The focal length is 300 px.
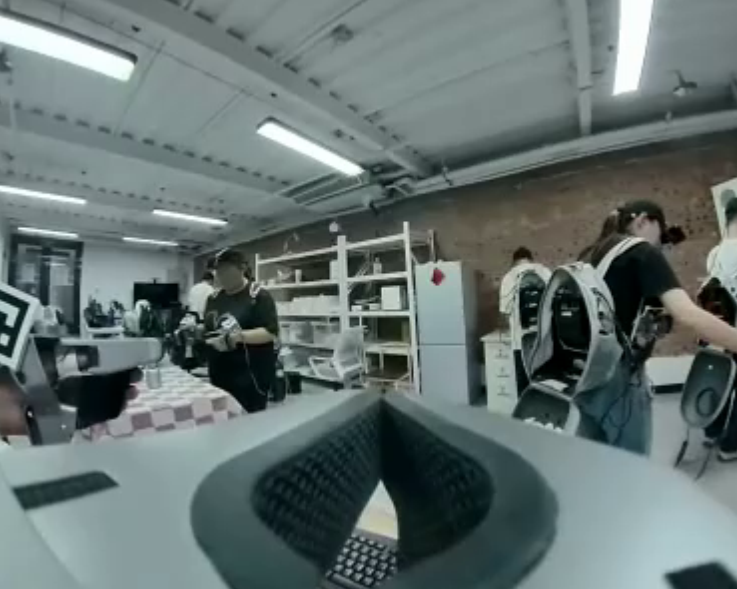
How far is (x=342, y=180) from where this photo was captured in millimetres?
3720

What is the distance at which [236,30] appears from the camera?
1430mm

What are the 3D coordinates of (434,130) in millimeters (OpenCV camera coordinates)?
(690, -1717, 2820)

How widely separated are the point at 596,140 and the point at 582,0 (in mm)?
1676

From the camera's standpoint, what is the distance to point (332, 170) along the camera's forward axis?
145.83 inches

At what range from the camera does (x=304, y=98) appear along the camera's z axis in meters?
1.99

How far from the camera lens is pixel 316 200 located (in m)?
4.13

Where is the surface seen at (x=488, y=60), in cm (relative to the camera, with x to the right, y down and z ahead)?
(90.0, -174.0, 174.4)

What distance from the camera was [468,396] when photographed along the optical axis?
2976 mm

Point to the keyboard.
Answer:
(358, 560)

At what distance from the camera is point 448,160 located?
354.5cm

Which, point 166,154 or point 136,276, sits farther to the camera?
point 136,276

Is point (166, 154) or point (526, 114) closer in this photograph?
point (526, 114)

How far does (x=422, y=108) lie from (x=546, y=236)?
191.0 centimetres

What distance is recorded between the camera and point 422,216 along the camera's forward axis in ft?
12.67

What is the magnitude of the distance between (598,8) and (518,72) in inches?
31.96

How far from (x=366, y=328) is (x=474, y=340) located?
1481 millimetres

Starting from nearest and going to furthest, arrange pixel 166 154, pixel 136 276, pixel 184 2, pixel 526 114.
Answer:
pixel 184 2 < pixel 526 114 < pixel 166 154 < pixel 136 276
